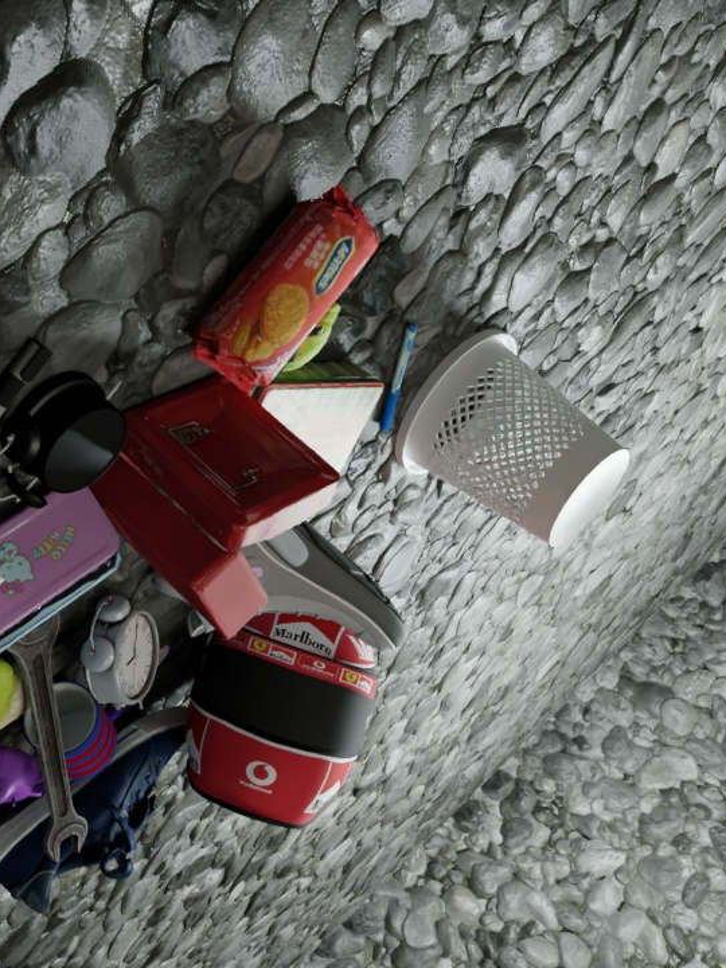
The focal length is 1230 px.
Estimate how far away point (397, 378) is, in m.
1.292
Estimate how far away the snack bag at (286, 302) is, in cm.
99.2
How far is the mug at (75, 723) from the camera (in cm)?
120.3
